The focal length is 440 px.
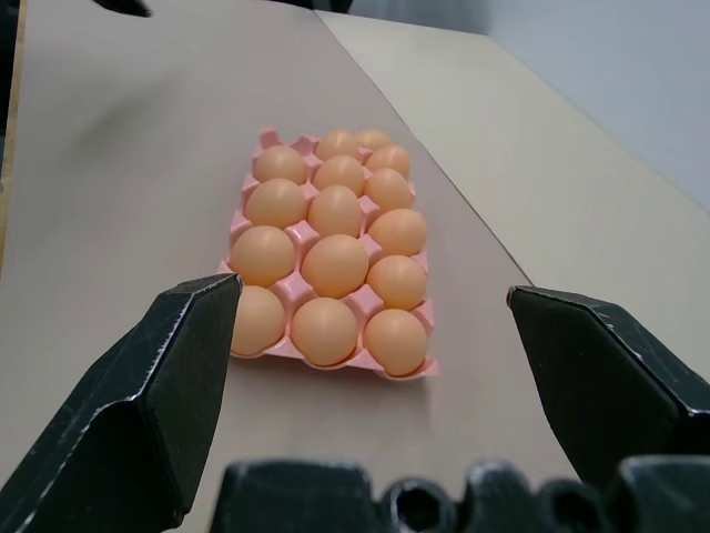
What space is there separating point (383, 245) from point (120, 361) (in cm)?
26.3

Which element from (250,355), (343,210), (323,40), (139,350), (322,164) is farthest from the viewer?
(323,40)

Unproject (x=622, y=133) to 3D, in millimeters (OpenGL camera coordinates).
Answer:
(401, 191, -636)

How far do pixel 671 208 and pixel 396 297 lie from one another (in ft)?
1.53

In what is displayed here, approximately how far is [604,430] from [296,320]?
193mm

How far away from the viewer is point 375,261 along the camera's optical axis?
30.7 cm

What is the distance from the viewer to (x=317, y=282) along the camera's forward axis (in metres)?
0.28

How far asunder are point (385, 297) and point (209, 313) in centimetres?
20.7

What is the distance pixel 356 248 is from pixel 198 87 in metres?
0.31

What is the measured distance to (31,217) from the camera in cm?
29.4

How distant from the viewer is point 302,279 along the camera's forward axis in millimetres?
273

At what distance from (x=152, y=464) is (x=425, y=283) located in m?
0.24

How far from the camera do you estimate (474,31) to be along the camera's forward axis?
2.853 ft

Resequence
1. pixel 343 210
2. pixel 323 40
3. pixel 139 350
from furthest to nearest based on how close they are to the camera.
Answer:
pixel 323 40 → pixel 343 210 → pixel 139 350

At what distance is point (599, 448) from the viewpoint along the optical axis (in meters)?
0.07

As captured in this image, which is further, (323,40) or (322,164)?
(323,40)

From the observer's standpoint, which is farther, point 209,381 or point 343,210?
point 343,210

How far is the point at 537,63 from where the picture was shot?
0.75m

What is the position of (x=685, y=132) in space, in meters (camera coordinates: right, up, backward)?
(0.436, 0.171, -0.564)

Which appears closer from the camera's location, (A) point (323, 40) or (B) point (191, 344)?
(B) point (191, 344)

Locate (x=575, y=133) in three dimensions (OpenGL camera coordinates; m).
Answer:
(0.333, 0.192, -0.641)

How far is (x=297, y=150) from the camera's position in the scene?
404 millimetres

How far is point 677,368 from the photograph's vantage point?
0.06 metres
